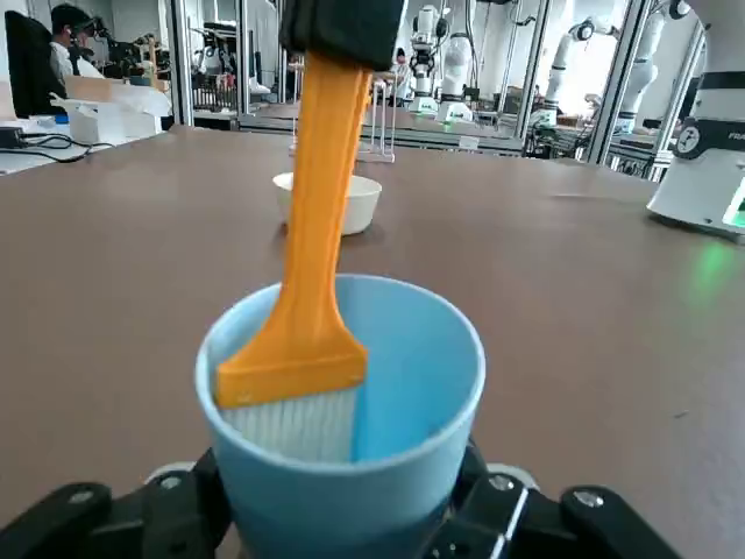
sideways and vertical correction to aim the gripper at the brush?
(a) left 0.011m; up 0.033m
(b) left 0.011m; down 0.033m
a
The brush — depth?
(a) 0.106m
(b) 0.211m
a
